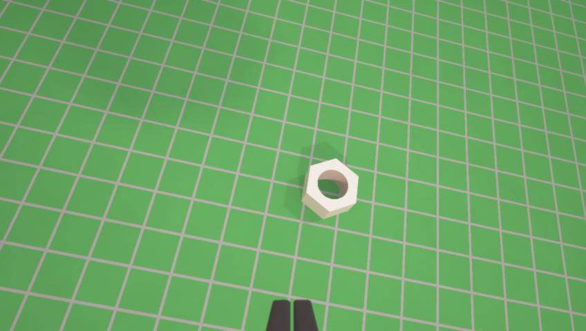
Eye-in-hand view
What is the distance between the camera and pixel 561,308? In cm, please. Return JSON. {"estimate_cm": 31.0}
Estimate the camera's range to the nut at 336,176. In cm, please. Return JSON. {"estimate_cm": 31.1}
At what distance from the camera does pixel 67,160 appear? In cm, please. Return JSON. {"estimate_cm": 29.0}
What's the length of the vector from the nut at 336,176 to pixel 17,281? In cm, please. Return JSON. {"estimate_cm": 23.1}
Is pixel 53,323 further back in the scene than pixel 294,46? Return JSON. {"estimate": false}
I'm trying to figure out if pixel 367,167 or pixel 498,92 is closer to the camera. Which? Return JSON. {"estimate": "pixel 367,167"}
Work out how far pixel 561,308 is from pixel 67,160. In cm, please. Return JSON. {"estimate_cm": 39.9}
